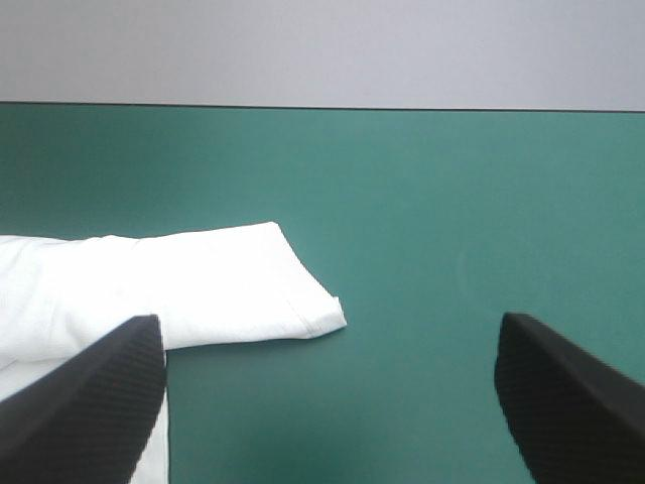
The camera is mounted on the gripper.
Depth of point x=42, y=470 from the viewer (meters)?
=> 0.073
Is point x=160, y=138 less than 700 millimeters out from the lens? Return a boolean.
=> true
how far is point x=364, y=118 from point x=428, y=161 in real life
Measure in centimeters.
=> 6.0
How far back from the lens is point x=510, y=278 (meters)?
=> 0.341
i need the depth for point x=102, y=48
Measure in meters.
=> 0.400
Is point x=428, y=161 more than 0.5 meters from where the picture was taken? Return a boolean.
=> false
